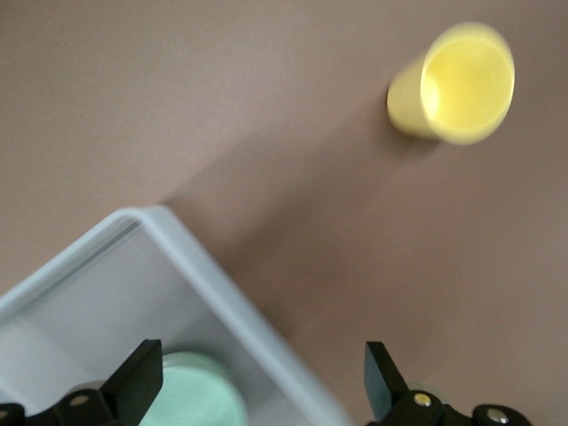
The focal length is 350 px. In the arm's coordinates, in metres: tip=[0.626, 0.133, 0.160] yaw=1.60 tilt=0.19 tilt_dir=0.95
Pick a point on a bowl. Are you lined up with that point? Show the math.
Bowl: at (190, 395)
Going straight down, the gripper lands at: (248, 248)
Offset right in the image ≈ -0.063 m
Offset up in the image ≈ -0.140 m
Image right, in the arm's axes = (cos(yaw), sin(yaw)) = (cos(1.60), sin(1.60)) = (-0.029, 1.000)
Image up, in the arm's axes = (-sin(yaw), cos(yaw)) = (-1.000, -0.029)
Move = offset right × image right + offset up × image up = -0.063 × (-0.029, 1.000) + (-0.140) × (-1.000, -0.029) = (0.142, -0.059) m
Target = tip + move = (0.626, 0.133) + (0.142, -0.059) = (0.768, 0.074) m
Distance to move = √(0.142² + (-0.059)²) = 0.154 m
Lined up (within 0.02 m)? 0.154 ≥ 0.02, so no
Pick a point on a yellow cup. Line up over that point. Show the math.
Yellow cup: at (458, 85)
Going straight down, the gripper lands at: (248, 248)
Offset right in the image ≈ 0.182 m
Offset up in the image ≈ 0.143 m
Image right, in the arm's axes = (cos(yaw), sin(yaw)) = (cos(1.60), sin(1.60)) = (-0.029, 1.000)
Image up, in the arm's axes = (-sin(yaw), cos(yaw)) = (-1.000, -0.029)
Move = offset right × image right + offset up × image up = 0.182 × (-0.029, 1.000) + 0.143 × (-1.000, -0.029) = (-0.148, 0.178) m
Target = tip + move = (0.626, 0.133) + (-0.148, 0.178) = (0.478, 0.311) m
Distance to move = √((-0.148)² + 0.178²) = 0.231 m
Lined up before the move (within 0.02 m)? 0.231 ≥ 0.02, so no
